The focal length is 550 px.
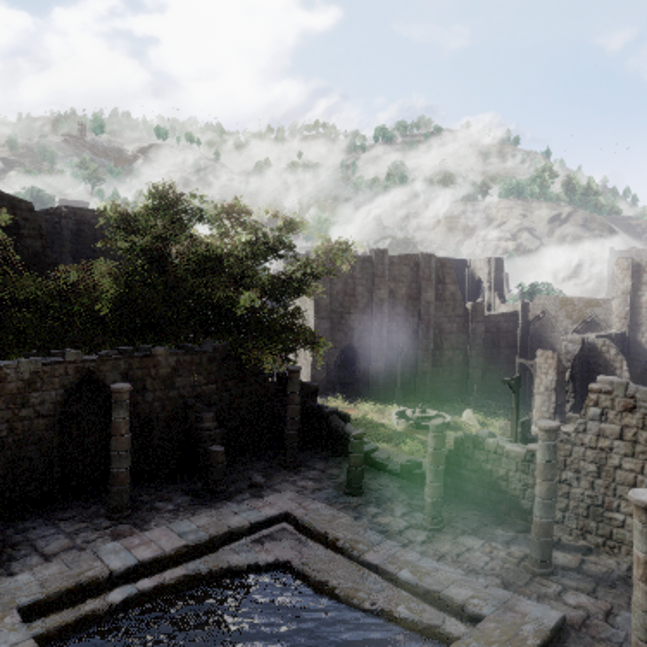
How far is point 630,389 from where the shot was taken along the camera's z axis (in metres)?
15.7

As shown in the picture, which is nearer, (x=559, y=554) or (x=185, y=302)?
(x=559, y=554)

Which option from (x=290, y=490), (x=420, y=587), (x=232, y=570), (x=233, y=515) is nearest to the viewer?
(x=420, y=587)

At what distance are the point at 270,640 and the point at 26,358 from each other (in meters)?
11.5

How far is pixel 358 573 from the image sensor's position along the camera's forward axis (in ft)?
50.9

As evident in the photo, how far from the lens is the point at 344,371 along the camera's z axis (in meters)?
53.6

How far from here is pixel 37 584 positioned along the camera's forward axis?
13.6 meters

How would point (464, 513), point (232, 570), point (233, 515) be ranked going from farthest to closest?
point (464, 513)
point (233, 515)
point (232, 570)

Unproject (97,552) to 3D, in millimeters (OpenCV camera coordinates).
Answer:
(-5681, 5746, 14913)

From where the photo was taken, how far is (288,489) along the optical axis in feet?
67.4

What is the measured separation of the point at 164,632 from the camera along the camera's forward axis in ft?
42.5

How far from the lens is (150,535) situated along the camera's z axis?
623 inches

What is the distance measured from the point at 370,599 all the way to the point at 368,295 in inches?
1275

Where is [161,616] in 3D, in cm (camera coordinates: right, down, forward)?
(-365, 662, 1347)

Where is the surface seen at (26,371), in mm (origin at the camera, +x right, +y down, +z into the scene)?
(-9154, 1423, 17812)

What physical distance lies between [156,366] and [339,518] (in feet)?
28.4

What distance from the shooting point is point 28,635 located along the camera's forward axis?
11926 mm

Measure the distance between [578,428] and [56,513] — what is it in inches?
637

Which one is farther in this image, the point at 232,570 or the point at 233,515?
the point at 233,515

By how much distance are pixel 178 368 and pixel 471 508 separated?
11722mm

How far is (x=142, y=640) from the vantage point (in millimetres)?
12659

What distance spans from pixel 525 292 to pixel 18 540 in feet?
172
